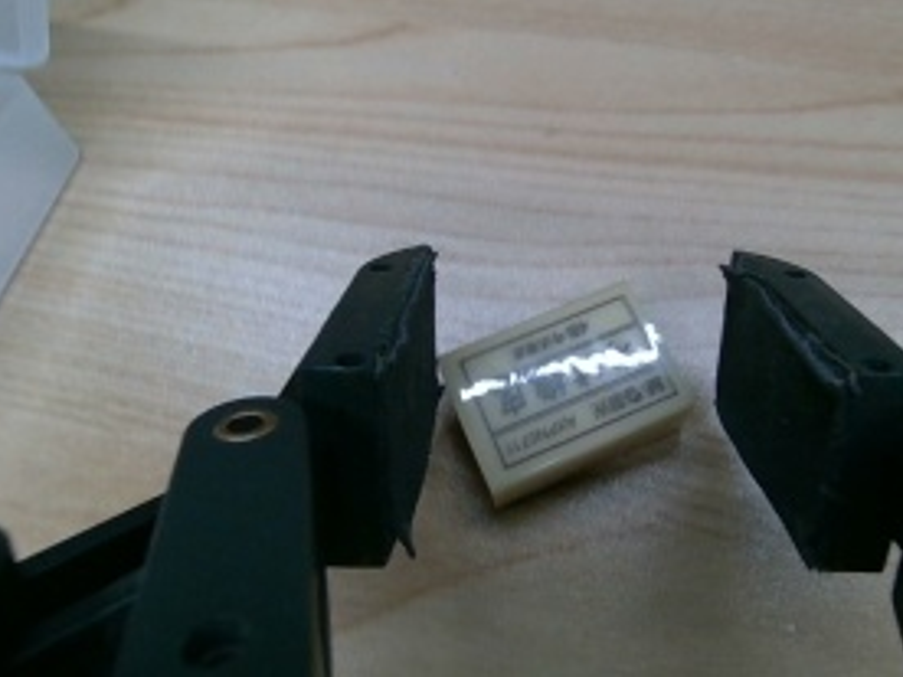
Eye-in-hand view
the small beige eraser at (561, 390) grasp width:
1.2in
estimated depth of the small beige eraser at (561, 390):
4.1in
